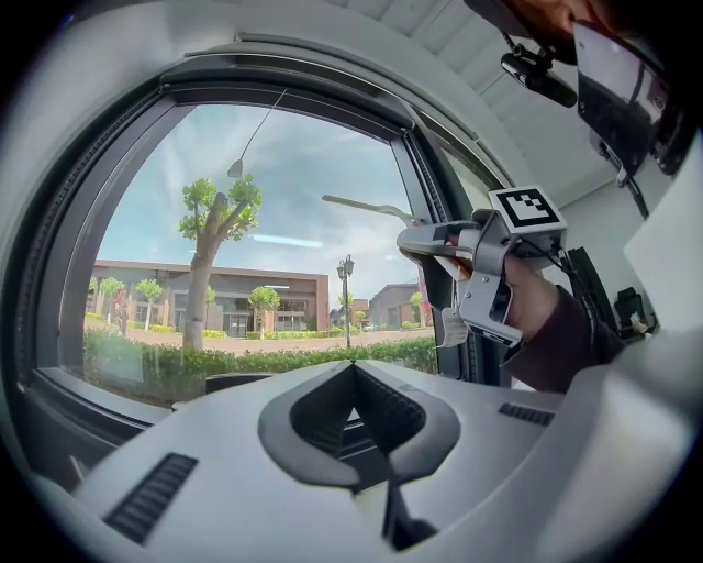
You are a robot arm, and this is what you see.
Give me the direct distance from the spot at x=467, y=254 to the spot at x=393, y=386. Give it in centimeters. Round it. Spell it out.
fifteen centimetres
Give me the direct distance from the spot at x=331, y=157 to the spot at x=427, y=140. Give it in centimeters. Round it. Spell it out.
thirty-one centimetres
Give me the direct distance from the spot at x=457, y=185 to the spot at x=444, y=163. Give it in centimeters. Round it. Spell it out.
nine centimetres
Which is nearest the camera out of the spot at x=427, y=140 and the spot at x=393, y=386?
the spot at x=393, y=386
